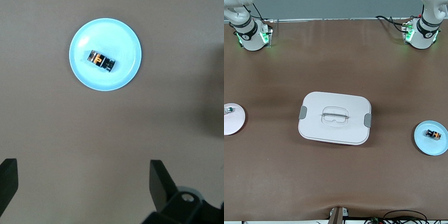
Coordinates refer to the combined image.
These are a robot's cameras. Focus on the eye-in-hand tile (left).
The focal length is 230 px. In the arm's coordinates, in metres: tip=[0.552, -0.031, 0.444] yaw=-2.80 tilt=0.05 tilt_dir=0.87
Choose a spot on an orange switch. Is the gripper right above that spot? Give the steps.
Orange switch: at (101, 59)
Spot straight below the gripper: (100, 91)
Gap right in the image ~ 0.006 m
Gap up in the image ~ 0.086 m
Image right, in the arm's axes = (cos(yaw), sin(yaw)) = (cos(-2.80), sin(-2.80)) = (-0.942, -0.335)
Image up, in the arm's axes = (-sin(yaw), cos(yaw)) = (0.335, -0.942)
Move = gap right * image right + gap up * image up = 0.006 * (-0.942, -0.335) + 0.086 * (0.335, -0.942) = (0.023, -0.083) m
Target = tip + move = (0.552, -0.031) + (0.023, -0.083) = (0.575, -0.114) m
Length of the move = sqrt(0.023**2 + (-0.083)**2) = 0.086 m
Lined up (within 0.02 m)? 0.086 >= 0.02, so no
